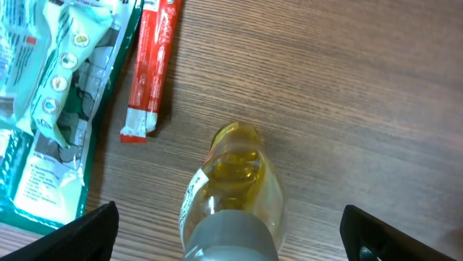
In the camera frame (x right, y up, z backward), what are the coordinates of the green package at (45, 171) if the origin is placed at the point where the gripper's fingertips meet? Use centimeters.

-17.3, -0.4, -12.4

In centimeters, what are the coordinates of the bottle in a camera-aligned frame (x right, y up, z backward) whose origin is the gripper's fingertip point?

0.1, 0.3, 1.5

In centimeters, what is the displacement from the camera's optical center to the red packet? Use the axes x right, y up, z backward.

-5.6, 9.9, -19.5

